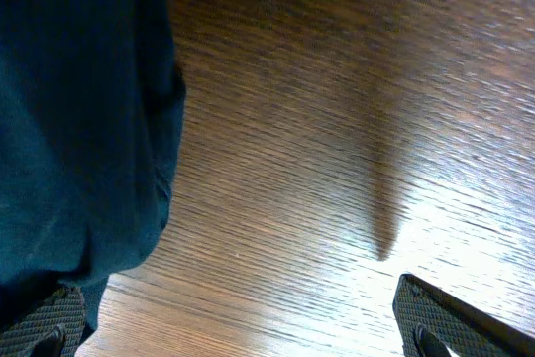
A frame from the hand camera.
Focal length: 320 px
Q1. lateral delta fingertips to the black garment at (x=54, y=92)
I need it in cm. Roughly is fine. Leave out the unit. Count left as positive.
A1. 4

